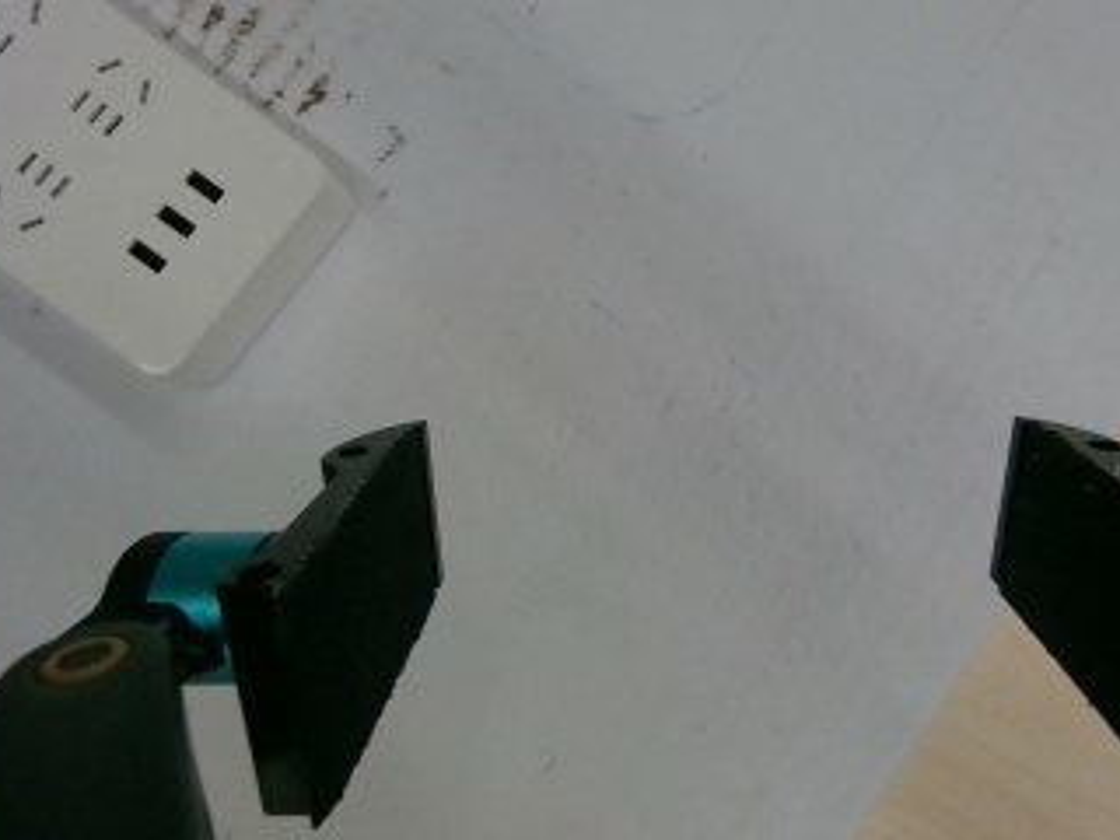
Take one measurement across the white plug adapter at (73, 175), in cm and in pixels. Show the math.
Real size ≈ 8.6 cm
Edges: (5, 270), (167, 47)
Apparent size = √((167 − 5)² + (270 − 47)²) = 276 px
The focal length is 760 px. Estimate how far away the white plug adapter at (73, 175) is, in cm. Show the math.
Depth = focal length × real size / apparent size = 760 × 8.6 / 276 = 23.7 cm
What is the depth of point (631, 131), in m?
0.280
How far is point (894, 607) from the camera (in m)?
0.275
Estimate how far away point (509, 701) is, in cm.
26.3
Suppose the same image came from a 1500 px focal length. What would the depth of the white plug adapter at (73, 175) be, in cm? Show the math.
Depth = focal length × real size / apparent size = 1500 × 8.6 / 276 = 46.7 cm
